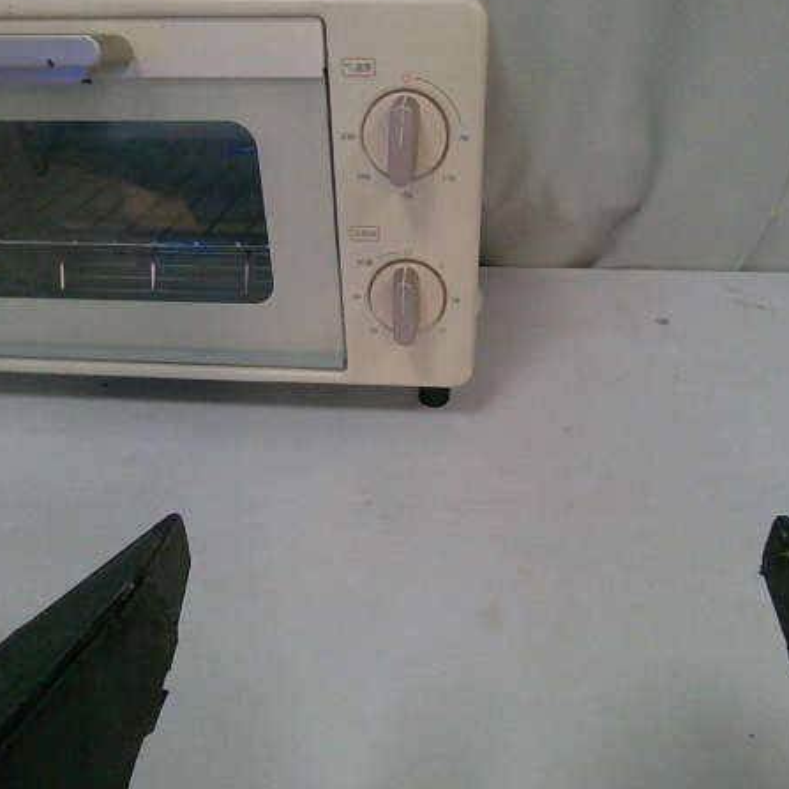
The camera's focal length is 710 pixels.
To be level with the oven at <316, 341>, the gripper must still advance 0.242 meters.
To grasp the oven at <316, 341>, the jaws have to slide left.
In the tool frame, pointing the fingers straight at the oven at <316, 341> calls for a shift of 0.054 meters left and 0.094 meters down.
